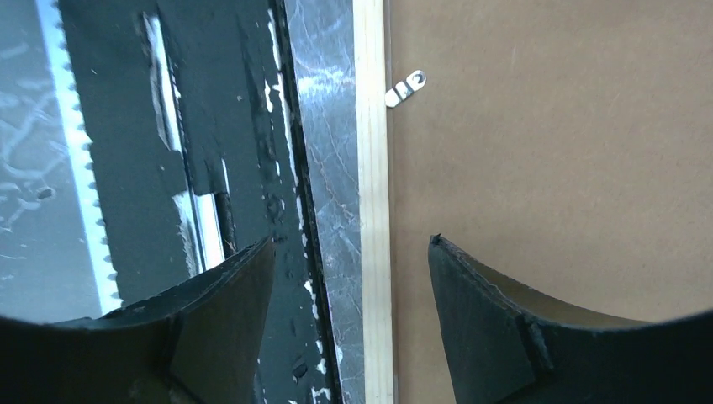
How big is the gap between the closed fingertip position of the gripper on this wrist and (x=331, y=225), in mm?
51

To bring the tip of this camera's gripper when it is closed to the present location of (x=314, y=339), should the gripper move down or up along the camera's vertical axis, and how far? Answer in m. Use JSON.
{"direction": "down", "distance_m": 0.060}

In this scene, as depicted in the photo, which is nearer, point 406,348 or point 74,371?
point 74,371

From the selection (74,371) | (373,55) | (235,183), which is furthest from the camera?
(235,183)

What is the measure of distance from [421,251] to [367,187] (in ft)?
0.149

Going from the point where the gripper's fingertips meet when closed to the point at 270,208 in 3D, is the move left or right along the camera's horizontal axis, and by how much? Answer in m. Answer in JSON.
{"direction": "left", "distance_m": 0.045}

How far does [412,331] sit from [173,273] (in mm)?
137

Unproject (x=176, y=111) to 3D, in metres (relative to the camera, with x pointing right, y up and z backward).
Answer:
(-0.096, 0.050, -0.195)

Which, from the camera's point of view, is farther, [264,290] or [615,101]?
[615,101]

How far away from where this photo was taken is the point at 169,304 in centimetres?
8.0

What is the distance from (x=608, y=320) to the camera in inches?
2.67

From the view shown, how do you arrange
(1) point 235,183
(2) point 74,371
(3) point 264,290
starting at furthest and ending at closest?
(1) point 235,183 > (3) point 264,290 > (2) point 74,371

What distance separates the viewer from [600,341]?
4.5cm

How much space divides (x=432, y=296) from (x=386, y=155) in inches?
3.13

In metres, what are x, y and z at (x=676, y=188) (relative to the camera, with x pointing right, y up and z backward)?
(0.165, 0.008, -0.184)

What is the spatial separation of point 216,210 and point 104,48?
0.105 meters

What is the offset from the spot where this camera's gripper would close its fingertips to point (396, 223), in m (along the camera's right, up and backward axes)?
(0.024, 0.006, -0.045)

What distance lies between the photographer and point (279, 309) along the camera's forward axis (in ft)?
0.664

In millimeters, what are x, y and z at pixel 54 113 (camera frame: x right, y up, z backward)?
(-166, 50, -199)

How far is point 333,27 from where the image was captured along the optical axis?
0.618 feet

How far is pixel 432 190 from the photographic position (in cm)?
19.2

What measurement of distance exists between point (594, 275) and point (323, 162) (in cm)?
15.6

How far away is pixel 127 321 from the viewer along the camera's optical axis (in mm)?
65

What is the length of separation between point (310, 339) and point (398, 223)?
82mm

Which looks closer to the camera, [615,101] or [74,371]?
[74,371]

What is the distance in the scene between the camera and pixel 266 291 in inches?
5.24

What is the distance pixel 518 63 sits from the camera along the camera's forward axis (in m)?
0.183
